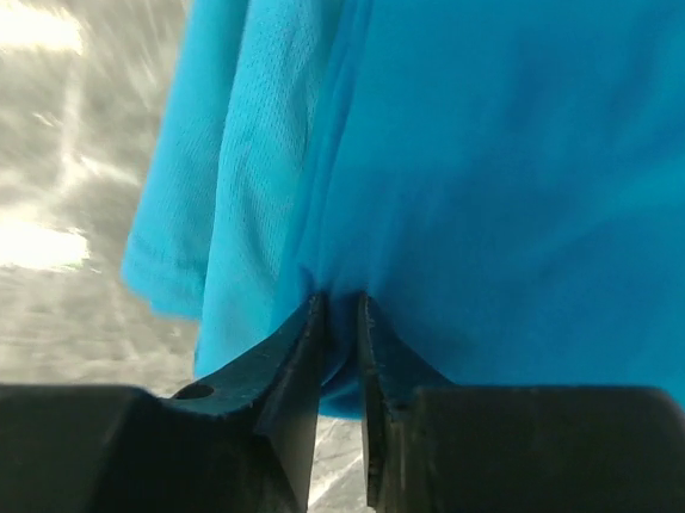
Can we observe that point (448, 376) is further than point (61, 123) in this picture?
Yes

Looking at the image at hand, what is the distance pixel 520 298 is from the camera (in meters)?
0.162

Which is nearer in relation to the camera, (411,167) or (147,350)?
(411,167)

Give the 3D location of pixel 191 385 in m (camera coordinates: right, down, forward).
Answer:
(-0.025, 0.022, 0.080)

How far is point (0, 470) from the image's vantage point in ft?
0.104

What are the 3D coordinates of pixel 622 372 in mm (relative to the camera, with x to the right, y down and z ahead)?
(105, 44, 173)

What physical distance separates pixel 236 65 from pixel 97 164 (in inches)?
2.19

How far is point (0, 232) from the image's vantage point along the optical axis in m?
0.151

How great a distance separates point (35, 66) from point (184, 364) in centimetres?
11.1

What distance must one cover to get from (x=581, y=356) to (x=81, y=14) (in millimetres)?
196

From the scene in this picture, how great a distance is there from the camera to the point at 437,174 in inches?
5.79

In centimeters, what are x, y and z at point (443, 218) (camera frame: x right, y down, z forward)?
(3.3, -1.2, 15.2)

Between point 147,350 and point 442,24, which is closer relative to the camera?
point 442,24

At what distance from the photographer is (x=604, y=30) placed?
13.8 cm

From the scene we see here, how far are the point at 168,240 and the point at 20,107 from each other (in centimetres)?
5.6

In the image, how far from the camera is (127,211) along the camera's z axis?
156 mm

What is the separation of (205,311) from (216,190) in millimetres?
40

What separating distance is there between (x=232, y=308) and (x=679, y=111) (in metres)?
0.159

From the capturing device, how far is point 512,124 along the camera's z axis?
0.145m

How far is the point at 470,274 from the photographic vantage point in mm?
158

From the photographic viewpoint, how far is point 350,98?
5.45 inches
